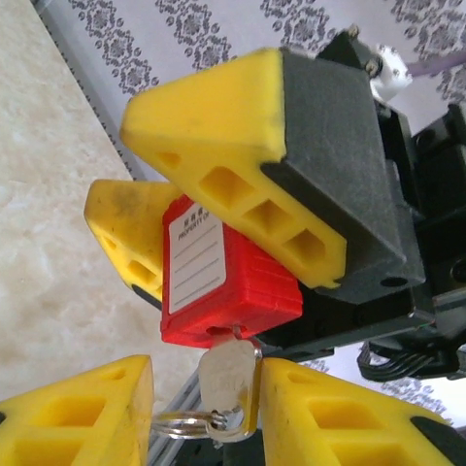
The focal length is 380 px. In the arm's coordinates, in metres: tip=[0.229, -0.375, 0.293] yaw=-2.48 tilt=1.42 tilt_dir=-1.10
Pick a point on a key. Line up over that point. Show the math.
Key: at (227, 375)
Where the gripper would land: (207, 375)
Gap right in the picture ≈ 0.003 m
Gap up in the picture ≈ 0.001 m
Picture right, in the arm's axes = (cos(yaw), sin(yaw)) = (cos(-2.48), sin(-2.48)) = (-0.789, -0.614)
Picture up, in the arm's axes = (-sin(yaw), cos(yaw)) = (0.614, -0.789)
Move = gap right * picture right + gap up * picture up = 0.003 * (-0.789, -0.614) + 0.001 * (0.614, -0.789) = (-0.002, -0.003) m
Target = tip + move = (0.229, -0.375) + (-0.002, -0.003) = (0.227, -0.378) m
Length of the move = sqrt((-0.002)^2 + (-0.003)^2) = 0.004 m
Lined up already (within 0.02 m)? 0.004 < 0.02, so yes
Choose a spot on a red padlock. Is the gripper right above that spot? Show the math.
Red padlock: at (225, 282)
Where the gripper would land: (207, 375)
Gap right in the picture ≈ -0.013 m, ignoring height (the point only appears right of the landing spot because of the viewpoint)
Gap up in the picture ≈ 0.013 m
Picture right, in the arm's axes = (cos(yaw), sin(yaw)) = (cos(-2.48), sin(-2.48)) = (-0.789, -0.614)
Picture up, in the arm's axes = (-sin(yaw), cos(yaw)) = (0.614, -0.789)
Move = gap right * picture right + gap up * picture up = -0.013 * (-0.789, -0.614) + 0.013 * (0.614, -0.789) = (0.018, -0.002) m
Target = tip + move = (0.229, -0.375) + (0.018, -0.002) = (0.247, -0.377) m
Length of the move = sqrt(0.018^2 + (-0.002)^2) = 0.018 m
Lined up (within 0.02 m)? 0.018 < 0.02, so yes
